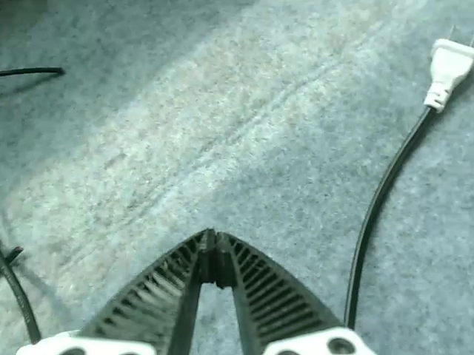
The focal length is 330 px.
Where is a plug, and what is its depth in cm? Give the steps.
Pixel: (453, 57)
Opposite edges: (429, 105), (459, 43)
Apparent span = sqrt((459 - 429)^2 + (105 - 43)^2) = 69 px
True span ≈ 4.0 cm
Distance from the camera = focal length * true span / apparent span = 330 * 4.0 / 69 = 19.1 cm
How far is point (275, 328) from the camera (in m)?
0.08
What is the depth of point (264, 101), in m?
0.21
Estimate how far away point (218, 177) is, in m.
0.20
